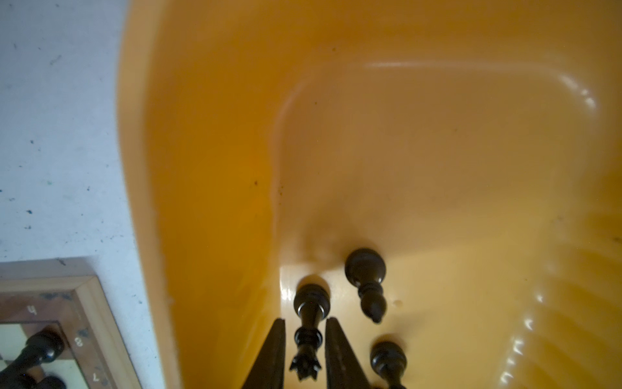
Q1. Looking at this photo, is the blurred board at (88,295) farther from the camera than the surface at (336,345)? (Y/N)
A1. Y

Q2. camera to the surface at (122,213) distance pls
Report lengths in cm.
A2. roughly 11.9cm

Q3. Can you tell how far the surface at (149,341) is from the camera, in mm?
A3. roughly 143mm

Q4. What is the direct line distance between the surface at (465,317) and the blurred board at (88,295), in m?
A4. roughly 0.211m

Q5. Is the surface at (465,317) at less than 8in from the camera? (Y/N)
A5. Y

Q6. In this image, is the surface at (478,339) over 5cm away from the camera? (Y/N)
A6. Y

